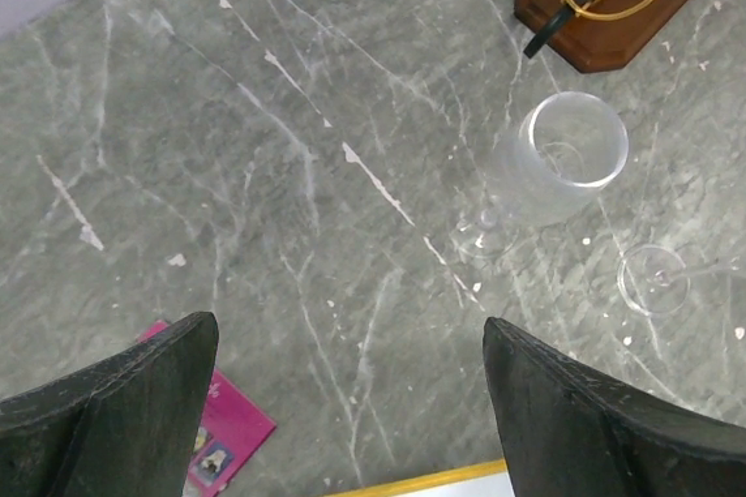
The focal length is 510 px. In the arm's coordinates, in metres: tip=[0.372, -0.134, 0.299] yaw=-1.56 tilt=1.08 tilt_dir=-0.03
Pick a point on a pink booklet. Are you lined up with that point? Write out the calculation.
Pink booklet: pixel (234, 428)
Going straight down, the gripper lands at: (335, 357)
Offset right in the image ≈ -0.082 m
Offset up in the image ≈ -0.056 m
Image right, in the arm's axes = (cos(yaw), sin(yaw)) = (cos(-1.56), sin(-1.56)) = (0.011, -1.000)
Image up, in the arm's axes = (-sin(yaw), cos(yaw)) = (1.000, 0.011)
Move = offset right × image right + offset up × image up = -0.082 × (0.011, -1.000) + (-0.056) × (1.000, 0.011) = (-0.057, 0.081) m
Goal = tip + move = (0.372, -0.134) + (-0.057, 0.081) = (0.315, -0.053) m
Distance to move = √((-0.057)² + 0.081²) = 0.099 m
Lined up (within 0.02 m)? 0.099 ≥ 0.02, so no
